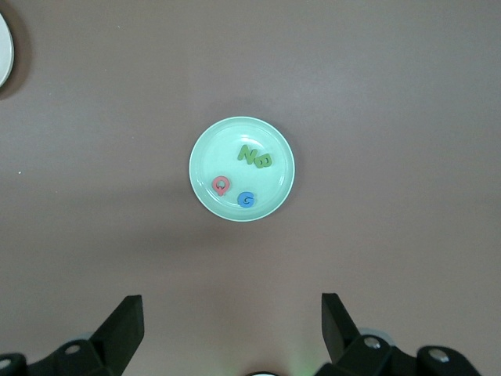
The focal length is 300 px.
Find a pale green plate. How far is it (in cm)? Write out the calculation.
Position in the image: (261, 176)
Edge pixels: (189, 169), (294, 169)
Size in pixels = 294 - 189 = 105 px
Real size ≈ 19.7 cm
Distance = focal length * real size / size in pixels = 300 * 19.7 / 105 = 56.3 cm
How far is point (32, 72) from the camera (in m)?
0.569
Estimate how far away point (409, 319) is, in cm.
64.2
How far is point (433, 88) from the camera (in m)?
0.557
